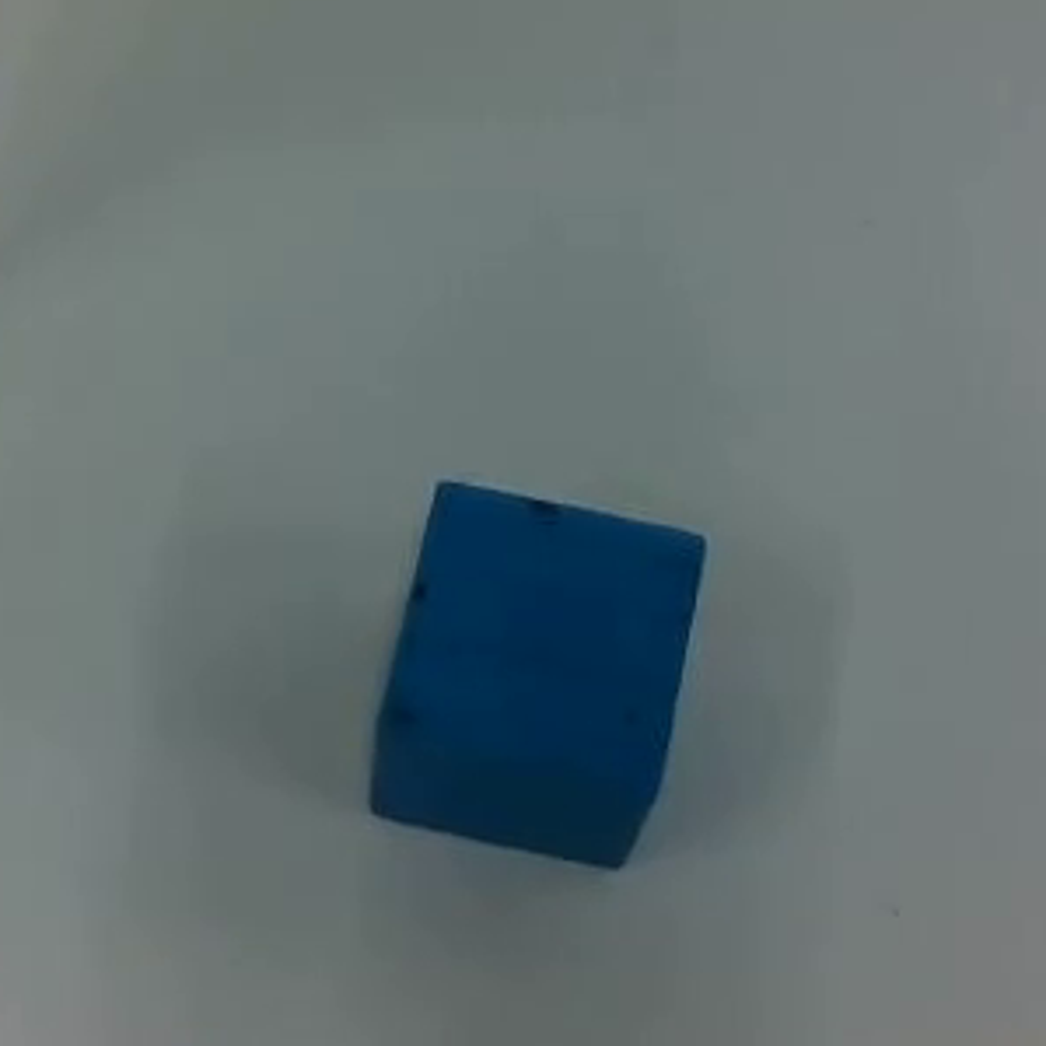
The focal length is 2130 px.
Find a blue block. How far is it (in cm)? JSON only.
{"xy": [536, 666], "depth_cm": 36.9}
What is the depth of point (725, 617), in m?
0.432
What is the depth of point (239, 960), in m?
0.399
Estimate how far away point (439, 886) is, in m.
0.406
